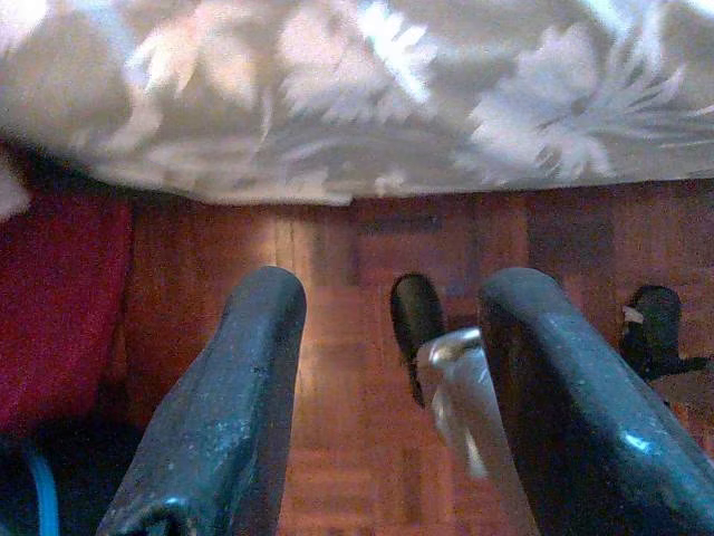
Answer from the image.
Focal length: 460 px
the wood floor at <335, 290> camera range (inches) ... 26.9
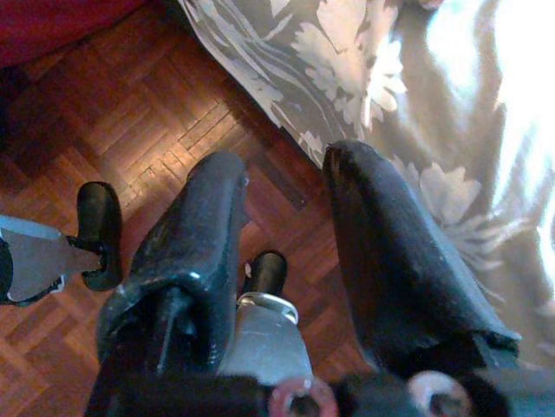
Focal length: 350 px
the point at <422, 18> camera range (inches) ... 9.3
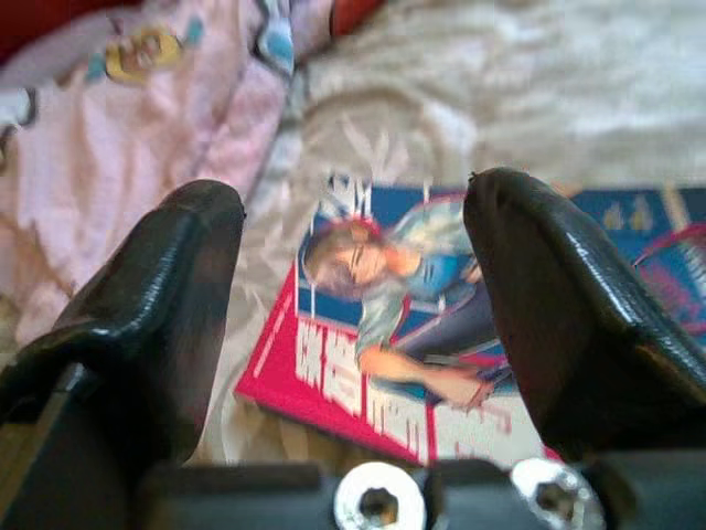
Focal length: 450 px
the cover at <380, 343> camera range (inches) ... 8.8
